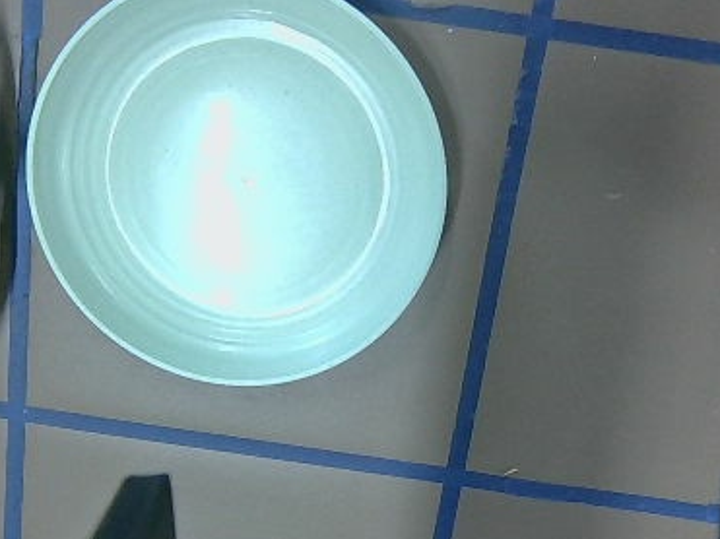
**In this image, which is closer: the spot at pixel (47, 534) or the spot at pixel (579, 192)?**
spot at pixel (579, 192)

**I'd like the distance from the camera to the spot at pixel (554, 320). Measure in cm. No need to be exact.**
46

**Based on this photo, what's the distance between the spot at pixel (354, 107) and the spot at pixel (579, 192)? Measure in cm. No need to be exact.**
12

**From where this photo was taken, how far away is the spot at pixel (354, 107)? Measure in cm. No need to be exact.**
43

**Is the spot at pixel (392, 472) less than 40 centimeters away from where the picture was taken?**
no

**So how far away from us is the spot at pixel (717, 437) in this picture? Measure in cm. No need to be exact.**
47

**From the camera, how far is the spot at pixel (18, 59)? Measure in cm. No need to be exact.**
44

